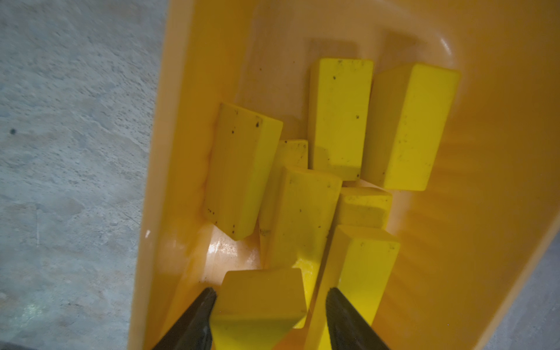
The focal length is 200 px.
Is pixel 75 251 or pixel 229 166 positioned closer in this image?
pixel 229 166

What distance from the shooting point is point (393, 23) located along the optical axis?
0.351ft

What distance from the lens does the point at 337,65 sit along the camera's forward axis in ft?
0.321

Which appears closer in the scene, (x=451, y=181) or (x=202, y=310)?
(x=202, y=310)

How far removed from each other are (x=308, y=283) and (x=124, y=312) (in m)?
0.129

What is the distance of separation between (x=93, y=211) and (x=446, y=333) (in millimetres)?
210

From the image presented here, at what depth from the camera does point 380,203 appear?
10.3 centimetres

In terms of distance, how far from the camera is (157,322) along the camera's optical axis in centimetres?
8.1

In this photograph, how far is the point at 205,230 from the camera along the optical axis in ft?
0.393

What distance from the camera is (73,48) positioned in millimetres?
95

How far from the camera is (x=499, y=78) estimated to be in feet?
0.339

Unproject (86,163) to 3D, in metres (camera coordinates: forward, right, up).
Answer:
(0.108, -0.103, 0.010)

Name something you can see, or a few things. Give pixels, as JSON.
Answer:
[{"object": "orange-yellow tub", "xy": [194, 121]}]

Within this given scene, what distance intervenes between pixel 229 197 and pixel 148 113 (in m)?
0.063

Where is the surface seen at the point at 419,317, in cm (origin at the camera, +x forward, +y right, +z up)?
(11.9, 9.0, -7.7)

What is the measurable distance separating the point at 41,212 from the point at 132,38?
10.4 centimetres

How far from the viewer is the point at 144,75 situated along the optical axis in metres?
0.102
